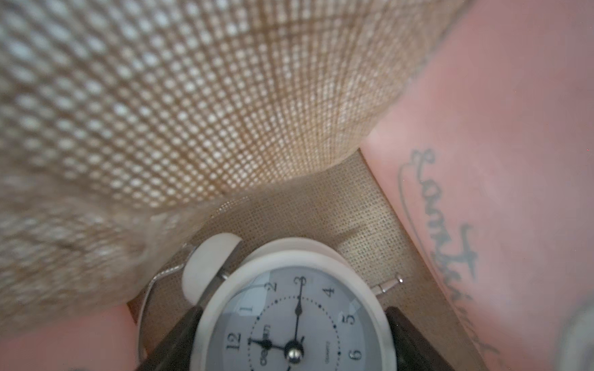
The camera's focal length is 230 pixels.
Query: Along the camera's optical axis, how much farther is the spot at pixel <382, 239> than the spot at pixel <196, 306> (m)?
Result: 0.044 m
Query: At what distance from the camera does the spot at pixel <339, 347> appear (m)?
Result: 0.083 m
Query: At what distance from the camera does the spot at pixel <353, 316> appear (m)?
Result: 0.084 m
Query: Between the spot at pixel <382, 239> and the spot at pixel <196, 306>, how far is it (m)?
Result: 0.104 m
Query: Along the viewing direction, how far away is the spot at pixel <389, 362> (m)?
Result: 0.078 m
Query: Where along the depth axis is the spot at pixel <229, 328>, counting from the camera (m)?
Result: 0.084 m
Query: Checking: how far is the spot at pixel <224, 360> from the spot at pixel <353, 316> (m)?
Result: 0.050 m
